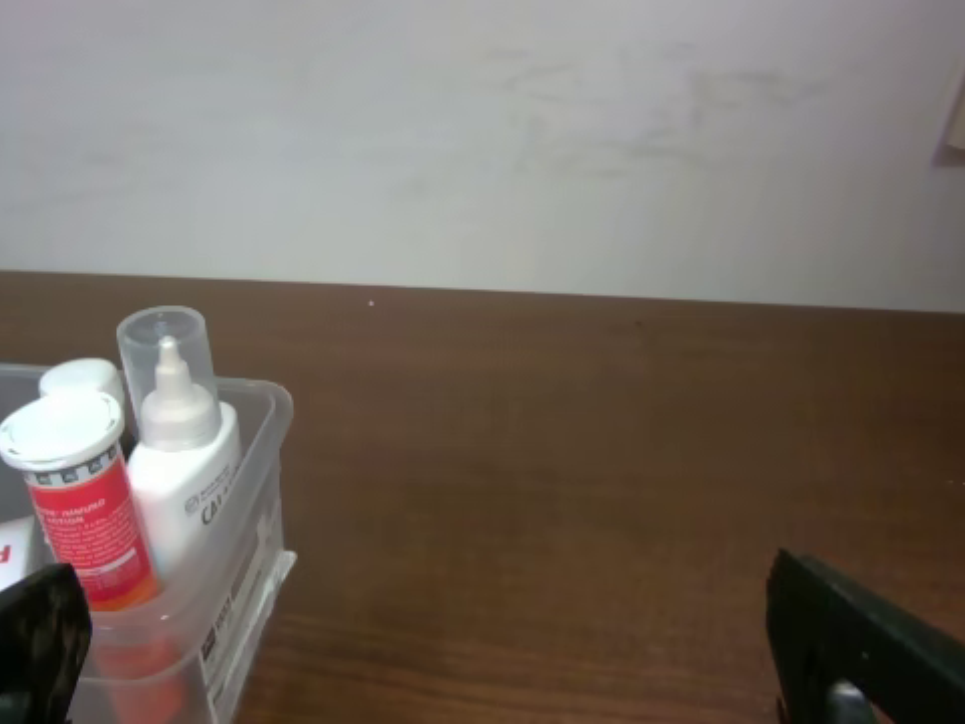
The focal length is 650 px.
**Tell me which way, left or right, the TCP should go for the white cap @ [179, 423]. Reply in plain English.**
To reach the white cap @ [179, 423], the hand has to go left.

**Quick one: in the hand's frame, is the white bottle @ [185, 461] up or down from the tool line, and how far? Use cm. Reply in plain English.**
The up/down move of the end effector in its own frame that lines it up with the white bottle @ [185, 461] is 6 centimeters down.

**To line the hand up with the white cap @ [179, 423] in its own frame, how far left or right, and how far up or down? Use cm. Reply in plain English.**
Aligning the claw with the white cap @ [179, 423] in the gripper's own frame takes 8 centimeters left and 5 centimeters down.

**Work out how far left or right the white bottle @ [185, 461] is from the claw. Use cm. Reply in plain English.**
The lateral offset of the white bottle @ [185, 461] from the gripper fingertips is 8 centimeters left.

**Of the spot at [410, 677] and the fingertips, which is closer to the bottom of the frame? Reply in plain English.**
The spot at [410, 677] is nearer the bottom of the frame than the fingertips.

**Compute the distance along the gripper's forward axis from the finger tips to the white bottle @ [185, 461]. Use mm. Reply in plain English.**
Along the tool axis, the white bottle @ [185, 461] sits beyond the tool tip by 128 millimeters.

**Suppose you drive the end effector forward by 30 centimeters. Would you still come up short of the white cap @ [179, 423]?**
No.

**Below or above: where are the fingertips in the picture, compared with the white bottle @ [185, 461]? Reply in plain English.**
In the picture, the fingertips are below the white bottle @ [185, 461].

